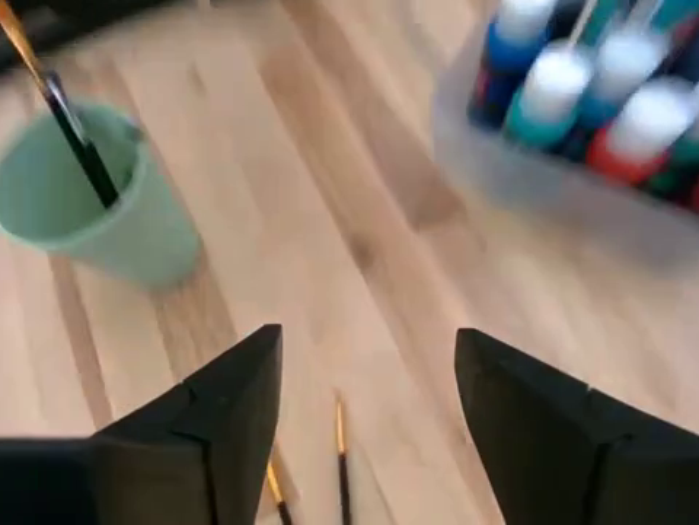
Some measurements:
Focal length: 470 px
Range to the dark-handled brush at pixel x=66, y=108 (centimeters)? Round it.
~18 centimeters
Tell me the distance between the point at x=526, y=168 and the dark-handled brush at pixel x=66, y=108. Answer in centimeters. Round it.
~23 centimeters
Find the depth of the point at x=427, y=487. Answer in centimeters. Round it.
~26 centimeters
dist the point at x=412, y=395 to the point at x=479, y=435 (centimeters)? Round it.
~19 centimeters
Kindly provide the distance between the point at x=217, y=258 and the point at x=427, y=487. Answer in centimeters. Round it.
~19 centimeters
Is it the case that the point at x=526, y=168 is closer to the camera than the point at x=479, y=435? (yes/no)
no
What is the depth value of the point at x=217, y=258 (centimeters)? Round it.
~32 centimeters
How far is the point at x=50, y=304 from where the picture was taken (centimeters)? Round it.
~31 centimeters
